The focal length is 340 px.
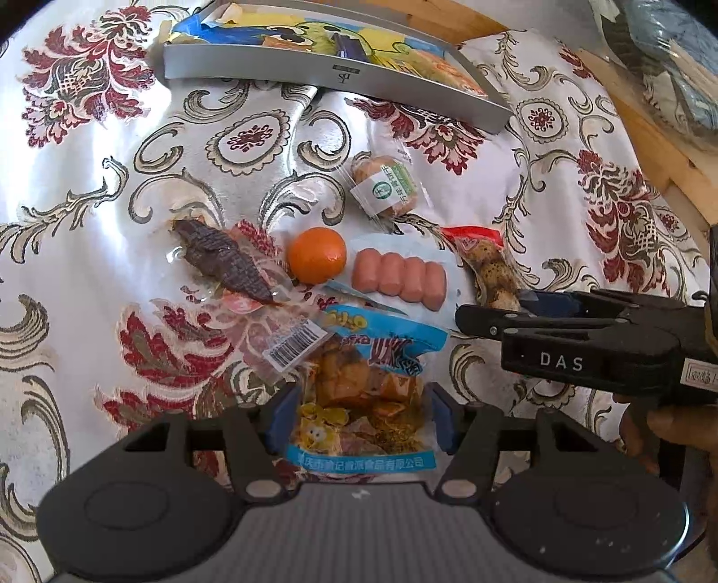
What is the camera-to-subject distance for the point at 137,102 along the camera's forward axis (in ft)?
0.63

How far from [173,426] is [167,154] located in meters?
0.21

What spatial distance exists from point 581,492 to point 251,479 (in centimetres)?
6.9

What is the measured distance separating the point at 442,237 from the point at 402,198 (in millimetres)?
47

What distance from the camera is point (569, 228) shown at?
26.6cm

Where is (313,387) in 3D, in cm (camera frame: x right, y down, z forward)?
(-2.3, 3.6, 15.3)

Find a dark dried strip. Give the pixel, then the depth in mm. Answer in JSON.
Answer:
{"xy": [220, 263], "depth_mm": 183}

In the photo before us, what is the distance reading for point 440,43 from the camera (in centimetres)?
39.3

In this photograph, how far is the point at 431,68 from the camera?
0.982 ft

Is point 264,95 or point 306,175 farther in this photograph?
point 264,95

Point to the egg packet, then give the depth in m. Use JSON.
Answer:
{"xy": [488, 270], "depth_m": 0.229}

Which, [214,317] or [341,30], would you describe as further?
[341,30]

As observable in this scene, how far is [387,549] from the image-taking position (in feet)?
0.14

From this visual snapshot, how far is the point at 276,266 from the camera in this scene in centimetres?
19.9

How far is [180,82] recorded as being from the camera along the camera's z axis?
223 mm

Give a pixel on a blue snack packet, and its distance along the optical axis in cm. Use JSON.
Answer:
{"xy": [359, 394], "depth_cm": 14.2}

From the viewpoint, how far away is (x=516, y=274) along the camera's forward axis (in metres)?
0.25

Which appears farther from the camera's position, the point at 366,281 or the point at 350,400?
the point at 366,281

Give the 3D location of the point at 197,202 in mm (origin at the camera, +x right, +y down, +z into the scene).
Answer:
(-107, -71, 189)

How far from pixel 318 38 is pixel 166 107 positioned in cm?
22.9
